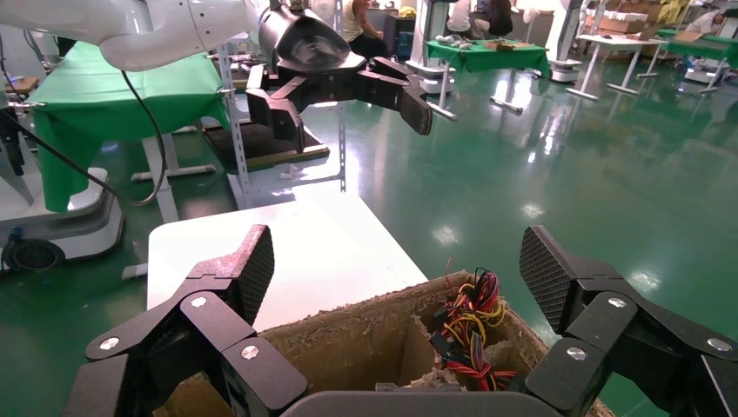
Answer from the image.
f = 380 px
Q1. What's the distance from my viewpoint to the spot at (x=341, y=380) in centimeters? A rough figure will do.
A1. 48

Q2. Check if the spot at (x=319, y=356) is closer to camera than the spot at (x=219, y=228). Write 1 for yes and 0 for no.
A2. 1

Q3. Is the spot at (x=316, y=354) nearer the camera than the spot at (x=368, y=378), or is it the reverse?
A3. spot at (x=316, y=354)

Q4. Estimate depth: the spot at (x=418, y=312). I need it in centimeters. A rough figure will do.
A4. 49

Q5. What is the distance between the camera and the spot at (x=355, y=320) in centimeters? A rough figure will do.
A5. 45

